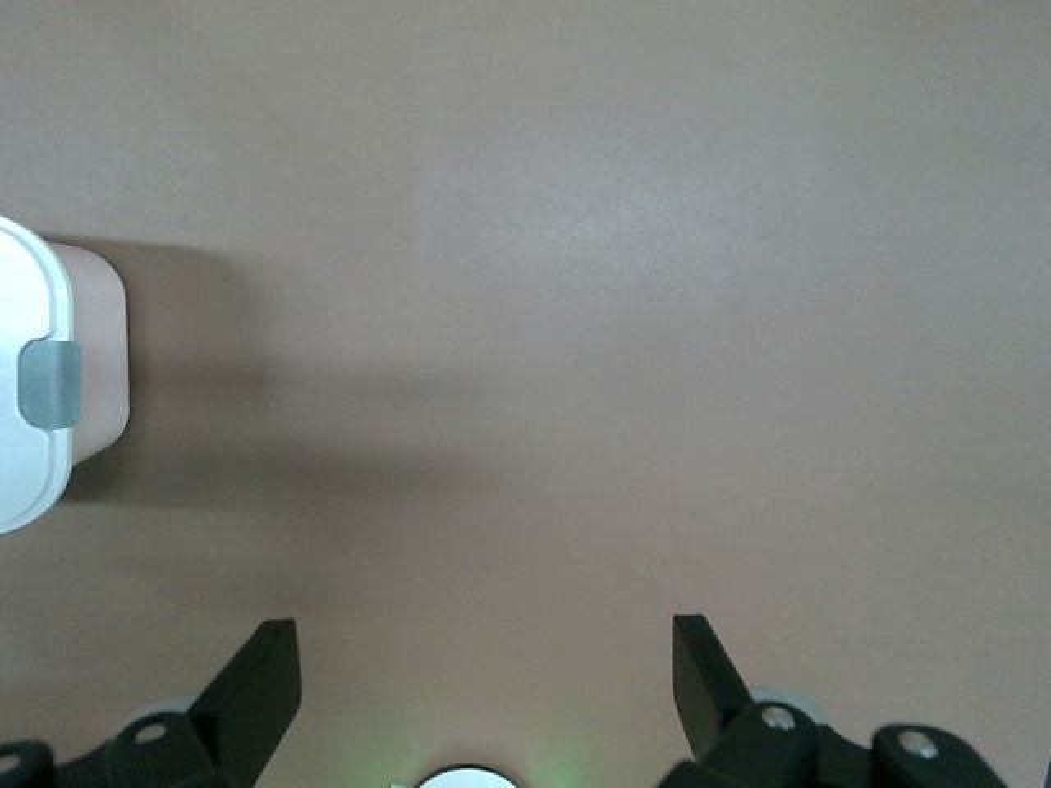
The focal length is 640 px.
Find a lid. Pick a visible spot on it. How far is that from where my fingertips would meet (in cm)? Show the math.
Where the fingertips would meet: pixel (487, 627), depth ≈ 16.4 cm
Lid: pixel (38, 348), depth ≈ 46.0 cm
Ahead = object depth − fingertip depth = 46.0 − 16.4 = 29.6 cm
Right of the fingertips ≈ -34.8 cm
Down from the fingertips ≈ -9.5 cm
Straight-line distance = √(ahead² + right² + down²) = √(29.6² + (-34.8)² + (-9.5)²) = 46.7 cm
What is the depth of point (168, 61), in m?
0.57
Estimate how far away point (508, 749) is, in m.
0.71
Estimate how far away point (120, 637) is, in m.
0.67
